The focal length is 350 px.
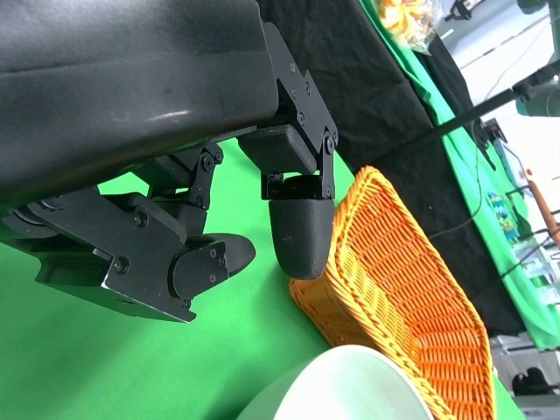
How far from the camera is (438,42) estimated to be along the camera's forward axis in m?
1.015

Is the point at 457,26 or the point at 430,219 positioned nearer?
the point at 430,219

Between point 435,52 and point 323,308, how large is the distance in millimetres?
901

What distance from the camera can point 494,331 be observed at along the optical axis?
906mm

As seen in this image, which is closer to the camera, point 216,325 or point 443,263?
point 216,325

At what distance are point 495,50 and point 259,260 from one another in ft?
4.892

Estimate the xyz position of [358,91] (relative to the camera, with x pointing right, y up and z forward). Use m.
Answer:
(0.154, 0.252, 0.727)

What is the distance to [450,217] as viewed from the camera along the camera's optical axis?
0.788m

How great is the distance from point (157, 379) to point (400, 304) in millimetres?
325

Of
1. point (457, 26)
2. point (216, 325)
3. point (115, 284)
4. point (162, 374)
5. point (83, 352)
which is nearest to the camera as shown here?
point (115, 284)

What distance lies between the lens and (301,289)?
31.6 cm

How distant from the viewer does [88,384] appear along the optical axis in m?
0.185

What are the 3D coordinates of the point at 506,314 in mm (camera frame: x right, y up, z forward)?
(562, -266, 866)

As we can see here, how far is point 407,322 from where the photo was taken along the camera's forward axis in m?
0.447

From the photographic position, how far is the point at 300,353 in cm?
30.7

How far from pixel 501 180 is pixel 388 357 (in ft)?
3.328

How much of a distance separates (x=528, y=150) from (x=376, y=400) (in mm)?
1681

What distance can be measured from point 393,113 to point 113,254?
2.413 ft

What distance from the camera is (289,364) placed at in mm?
292

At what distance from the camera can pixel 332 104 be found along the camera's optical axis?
757 mm

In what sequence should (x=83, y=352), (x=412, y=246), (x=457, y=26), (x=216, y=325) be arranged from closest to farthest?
(x=83, y=352) < (x=216, y=325) < (x=412, y=246) < (x=457, y=26)

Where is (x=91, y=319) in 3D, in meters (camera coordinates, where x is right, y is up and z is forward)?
(-0.113, -0.064, 0.198)

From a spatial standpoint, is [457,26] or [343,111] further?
[457,26]
